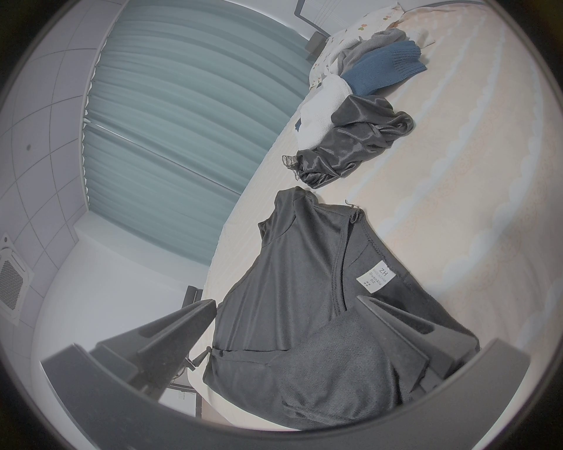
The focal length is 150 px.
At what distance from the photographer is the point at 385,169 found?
6.47 inches

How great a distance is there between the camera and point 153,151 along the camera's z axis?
122.2cm

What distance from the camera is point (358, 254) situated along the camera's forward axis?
15.6 centimetres

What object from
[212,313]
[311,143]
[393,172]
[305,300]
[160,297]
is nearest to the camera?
[212,313]

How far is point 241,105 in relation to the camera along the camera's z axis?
113.7 cm

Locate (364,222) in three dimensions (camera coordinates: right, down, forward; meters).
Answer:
(0.098, -0.003, 0.164)

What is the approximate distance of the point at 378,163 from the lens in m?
0.177

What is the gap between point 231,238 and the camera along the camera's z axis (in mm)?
875

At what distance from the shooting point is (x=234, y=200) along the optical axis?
1753 mm

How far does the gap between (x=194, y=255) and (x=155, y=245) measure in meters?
0.672

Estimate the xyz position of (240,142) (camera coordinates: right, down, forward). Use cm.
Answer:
(-39.7, -81.4, 136.2)

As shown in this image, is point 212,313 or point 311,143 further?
point 311,143

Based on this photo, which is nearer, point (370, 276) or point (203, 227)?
point (370, 276)

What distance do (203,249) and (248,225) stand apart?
6.359ft

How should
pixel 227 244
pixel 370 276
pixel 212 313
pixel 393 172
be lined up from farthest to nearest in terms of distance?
pixel 227 244, pixel 393 172, pixel 370 276, pixel 212 313

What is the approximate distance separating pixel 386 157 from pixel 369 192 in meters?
0.056

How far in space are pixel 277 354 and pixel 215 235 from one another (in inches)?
83.07

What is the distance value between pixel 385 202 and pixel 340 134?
0.131 meters

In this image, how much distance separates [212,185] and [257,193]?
1088 millimetres

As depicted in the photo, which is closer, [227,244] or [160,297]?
[227,244]

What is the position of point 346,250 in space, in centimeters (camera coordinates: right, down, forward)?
(7.8, 3.0, 17.1)

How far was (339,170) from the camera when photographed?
0.753ft

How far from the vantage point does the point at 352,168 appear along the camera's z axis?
0.699 feet
